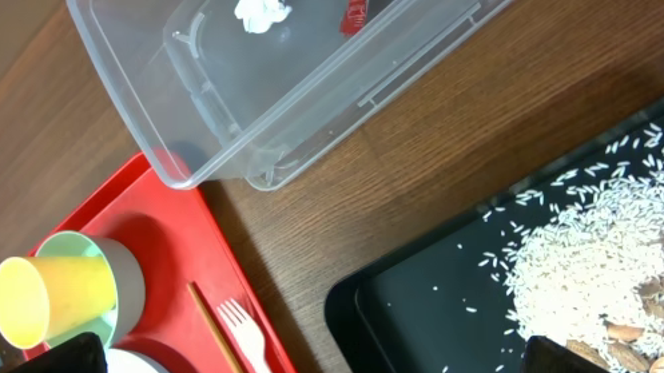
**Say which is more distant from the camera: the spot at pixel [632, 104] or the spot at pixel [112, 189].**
The spot at pixel [112, 189]

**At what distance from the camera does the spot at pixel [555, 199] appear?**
28.0 centimeters

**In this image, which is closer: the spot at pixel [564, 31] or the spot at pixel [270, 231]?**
The spot at pixel [564, 31]

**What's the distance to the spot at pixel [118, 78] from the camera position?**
29.1 centimeters

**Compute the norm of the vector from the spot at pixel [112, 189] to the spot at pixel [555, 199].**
37.7 centimeters

